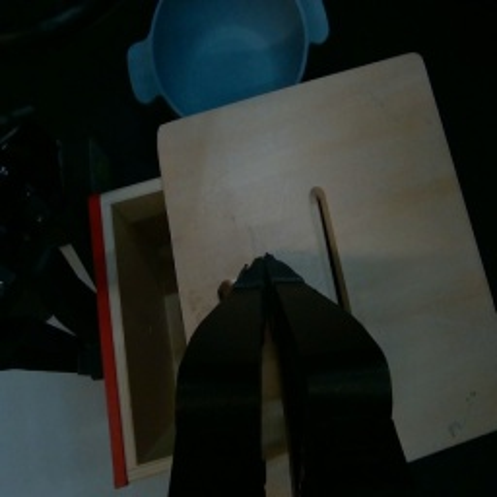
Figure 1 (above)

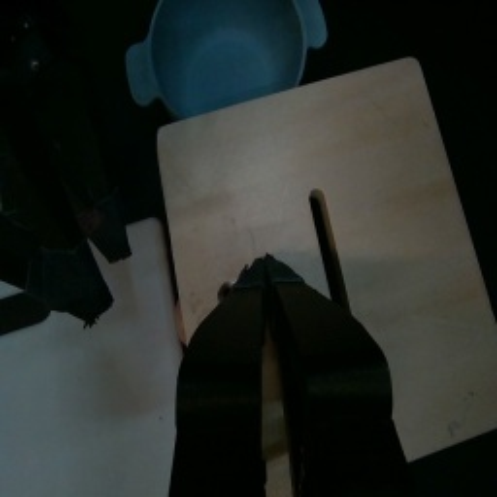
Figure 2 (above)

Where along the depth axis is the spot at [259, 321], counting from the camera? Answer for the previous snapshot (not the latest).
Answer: 9.3 cm
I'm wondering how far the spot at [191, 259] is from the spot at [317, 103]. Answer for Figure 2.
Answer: 8.5 cm
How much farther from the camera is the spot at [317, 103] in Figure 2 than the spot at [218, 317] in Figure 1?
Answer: 5.7 cm
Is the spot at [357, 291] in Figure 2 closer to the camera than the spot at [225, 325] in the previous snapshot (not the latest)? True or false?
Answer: False
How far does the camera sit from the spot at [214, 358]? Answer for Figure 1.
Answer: 7.8 cm
